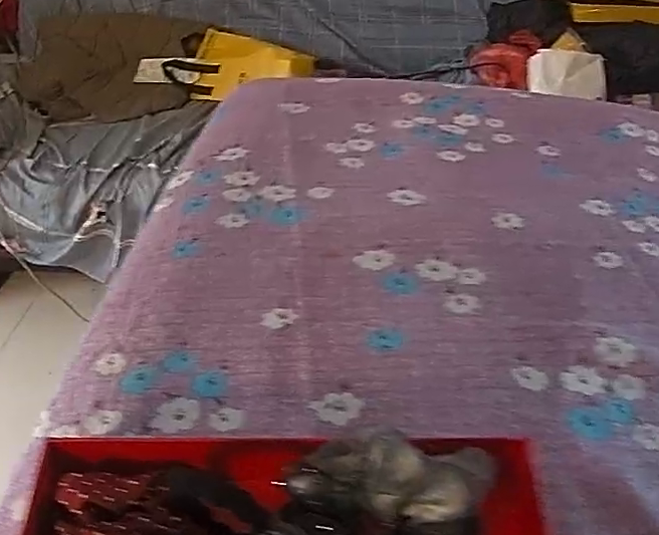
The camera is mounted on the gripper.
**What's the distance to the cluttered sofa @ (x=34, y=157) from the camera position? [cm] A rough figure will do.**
Approx. 136 cm.

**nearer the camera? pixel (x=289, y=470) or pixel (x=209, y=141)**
Pixel (x=289, y=470).

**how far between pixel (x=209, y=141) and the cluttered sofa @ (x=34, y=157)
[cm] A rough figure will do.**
Approx. 99 cm.

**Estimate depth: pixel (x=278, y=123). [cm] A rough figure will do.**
Approx. 60 cm.

